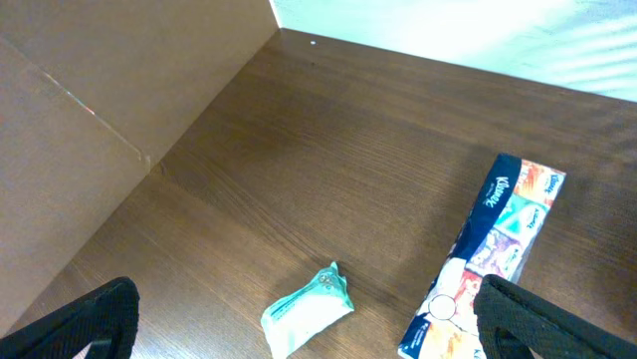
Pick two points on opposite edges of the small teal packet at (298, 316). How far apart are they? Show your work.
True span ≈ 11.1 cm
Opposite edges: (266, 339), (346, 284)
Apparent span = √((346 - 266)² + (339 - 284)²) = 97 px
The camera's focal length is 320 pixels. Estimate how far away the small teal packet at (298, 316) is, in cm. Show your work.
Depth = focal length · true span / apparent span = 320 · 11.1 / 97 = 36.6 cm
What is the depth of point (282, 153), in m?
0.55
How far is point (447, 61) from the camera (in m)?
0.57
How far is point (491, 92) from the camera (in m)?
0.51
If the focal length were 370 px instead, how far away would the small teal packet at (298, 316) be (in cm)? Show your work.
Depth = focal length · true span / apparent span = 370 · 11.1 / 97 = 42.3 cm
